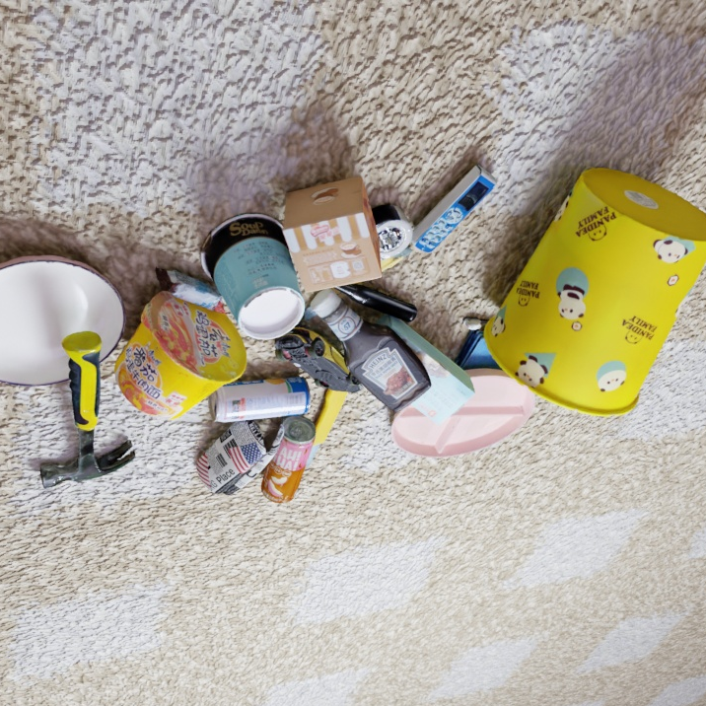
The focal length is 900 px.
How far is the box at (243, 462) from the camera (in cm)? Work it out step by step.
Opposite edges: (209, 490), (279, 424)
Real size parallel to the image plane ≈ 13.8 cm
Size in the image = √((279 - 209)² + (490 - 424)²) = 96 px
Depth = focal length · real size / size in the image = 900 · 13.8 / 96 = 129.4 cm
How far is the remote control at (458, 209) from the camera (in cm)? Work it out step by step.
Opposite edges: (487, 173), (414, 250)
Real size parallel to the image plane ≈ 13.1 cm
Size in the image = √((487 - 414)² + (250 - 173)²) = 106 px
Depth = focal length · real size / size in the image = 900 · 13.1 / 106 = 111.2 cm
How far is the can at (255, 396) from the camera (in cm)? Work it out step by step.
Opposite edges: (212, 404), (309, 394)
Real size parallel to the image plane ≈ 13.5 cm
Size in the image = √((309 - 212)² + (404 - 394)²) = 98 px
Depth = focal length · real size / size in the image = 900 · 13.5 / 98 = 124.0 cm
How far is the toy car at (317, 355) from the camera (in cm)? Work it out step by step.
Opposite edges: (282, 336), (359, 389)
Real size parallel to the image plane ≈ 12.8 cm
Size in the image = √((359 - 282)² + (389 - 336)²) = 93 px
Depth = focal length · real size / size in the image = 900 · 12.8 / 93 = 123.9 cm
